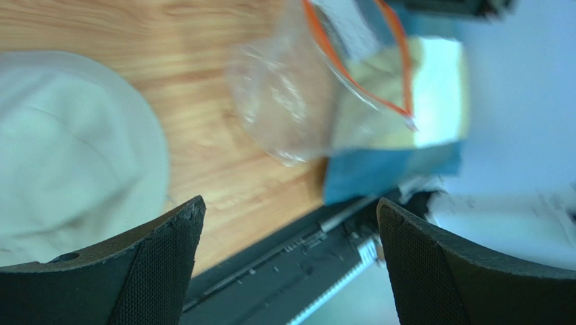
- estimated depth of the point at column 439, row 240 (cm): 9.2
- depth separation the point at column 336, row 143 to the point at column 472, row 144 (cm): 18.3
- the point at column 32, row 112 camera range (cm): 21.8
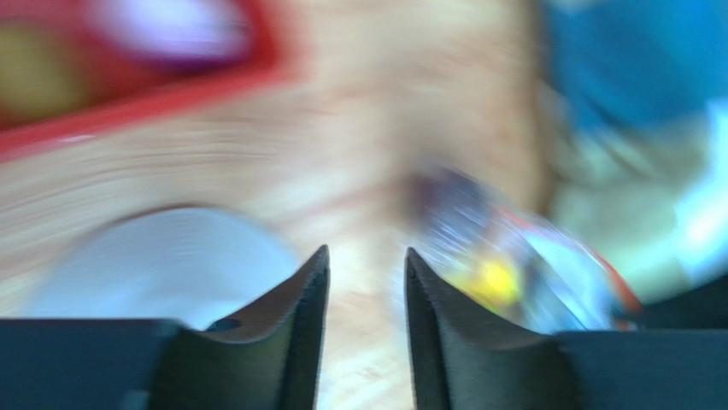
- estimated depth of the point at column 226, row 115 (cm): 30.4
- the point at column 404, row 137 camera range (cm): 38.1
